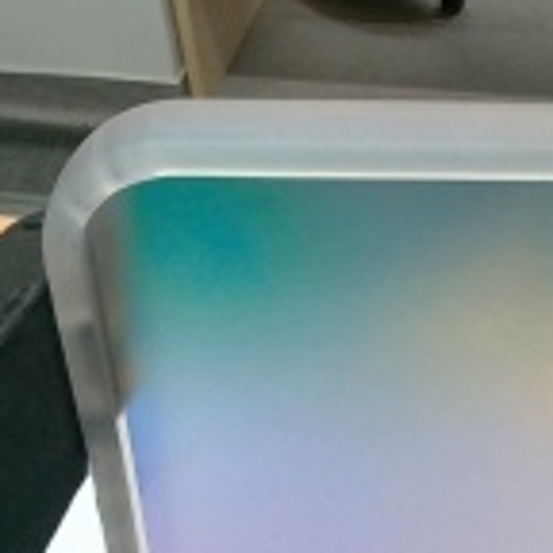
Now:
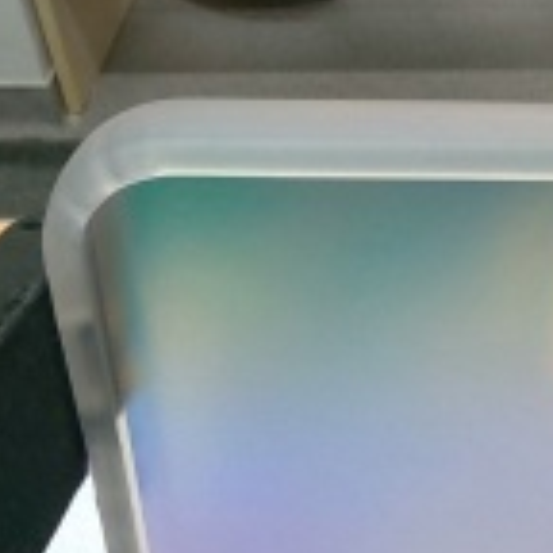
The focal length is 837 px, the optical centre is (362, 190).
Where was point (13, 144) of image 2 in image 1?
hidden
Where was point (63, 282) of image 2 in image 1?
on the gripper
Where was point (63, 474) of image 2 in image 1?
on the gripper
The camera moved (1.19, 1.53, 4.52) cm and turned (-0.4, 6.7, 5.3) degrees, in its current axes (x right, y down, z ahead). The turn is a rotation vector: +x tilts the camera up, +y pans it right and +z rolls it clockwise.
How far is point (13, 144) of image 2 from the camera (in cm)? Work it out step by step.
In image 1: hidden, so can't triangulate
Depth ≈ 146.2 cm
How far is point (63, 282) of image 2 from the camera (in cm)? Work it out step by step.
In image 1: it moves with the camera, so can't triangulate
Depth ≈ 6.9 cm
